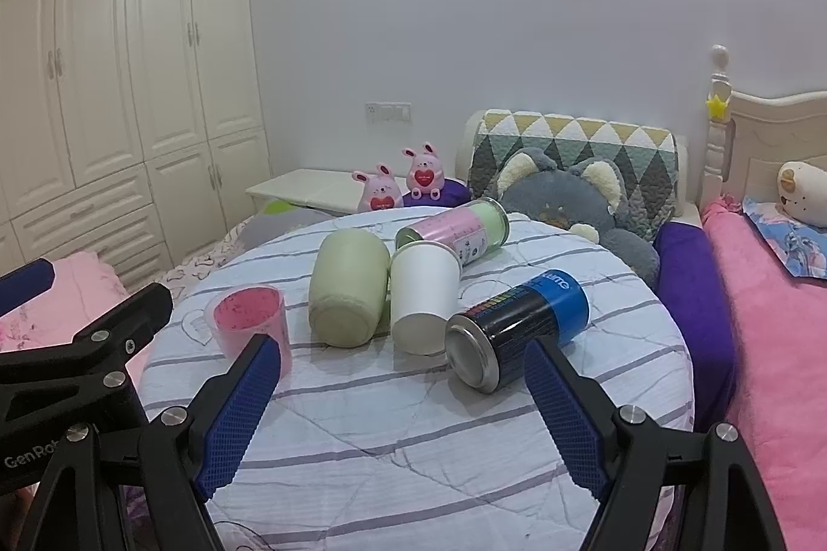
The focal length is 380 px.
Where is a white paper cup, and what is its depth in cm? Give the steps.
Position in the image: (425, 269)
Endpoints: (418, 354), (428, 241)
Size in the image = sqrt((428 - 418)^2 + (354 - 241)^2) = 113 px
Physical size ≈ 10.6 cm
Distance from the camera = focal length * physical size / size in the image = 380 * 10.6 / 113 = 35.6 cm
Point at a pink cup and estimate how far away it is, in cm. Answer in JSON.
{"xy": [237, 315], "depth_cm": 29.2}
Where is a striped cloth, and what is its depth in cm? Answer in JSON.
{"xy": [384, 488], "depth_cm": 19.8}
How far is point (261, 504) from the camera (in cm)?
18.4
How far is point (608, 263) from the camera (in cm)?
42.4
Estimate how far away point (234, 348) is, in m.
0.264
